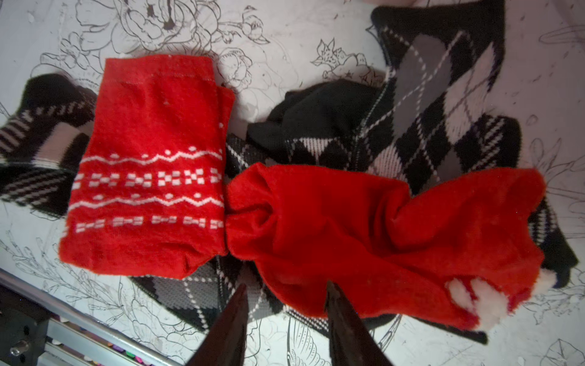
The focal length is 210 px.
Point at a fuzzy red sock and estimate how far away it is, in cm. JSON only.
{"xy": [145, 217], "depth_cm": 11.3}
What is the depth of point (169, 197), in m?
0.118
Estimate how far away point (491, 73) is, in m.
0.113
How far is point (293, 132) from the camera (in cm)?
11.3
